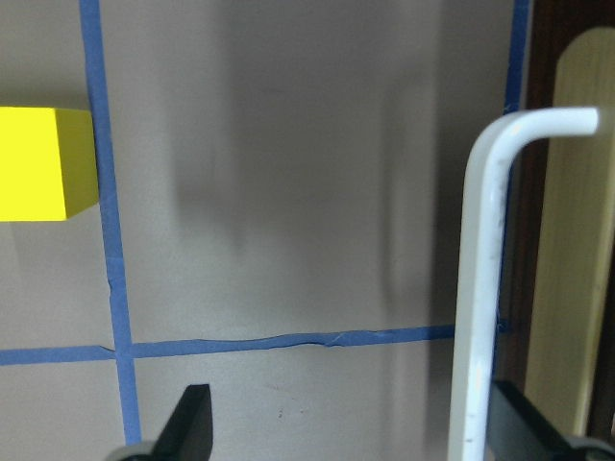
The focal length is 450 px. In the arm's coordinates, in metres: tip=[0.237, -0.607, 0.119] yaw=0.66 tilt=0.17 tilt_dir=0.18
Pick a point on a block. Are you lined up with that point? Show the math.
Block: pixel (48, 157)
Going straight down, the gripper lands at: (302, 287)
Offset right in the picture ≈ -0.119 m
Offset up in the picture ≈ 0.085 m
Picture right, in the arm's axes = (cos(yaw), sin(yaw)) = (cos(0.66), sin(0.66)) = (0.790, 0.613)
Picture up, in the arm's axes = (-sin(yaw), cos(yaw)) = (-0.613, 0.790)
Move = offset right * picture right + offset up * picture up = -0.119 * (0.790, 0.613) + 0.085 * (-0.613, 0.790) = (-0.146, -0.006) m
Target = tip + move = (0.237, -0.607) + (-0.146, -0.006) = (0.091, -0.613) m
Length of the move = sqrt((-0.146)^2 + (-0.006)^2) = 0.146 m
Lined up (within 0.02 m)? 0.146 >= 0.02, so no
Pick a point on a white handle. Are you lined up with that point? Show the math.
White handle: pixel (496, 148)
Going straight down, the gripper lands at: (302, 287)
Offset right in the picture ≈ 0.034 m
Offset up in the picture ≈ 0.086 m
Picture right, in the arm's axes = (cos(yaw), sin(yaw)) = (cos(0.66), sin(0.66)) = (0.790, 0.613)
Picture up, in the arm's axes = (-sin(yaw), cos(yaw)) = (-0.613, 0.790)
Move = offset right * picture right + offset up * picture up = 0.034 * (0.790, 0.613) + 0.086 * (-0.613, 0.790) = (-0.026, 0.089) m
Target = tip + move = (0.237, -0.607) + (-0.026, 0.089) = (0.211, -0.518) m
Length of the move = sqrt((-0.026)^2 + 0.089^2) = 0.093 m
Lined up (within 0.02 m)? 0.093 >= 0.02, so no
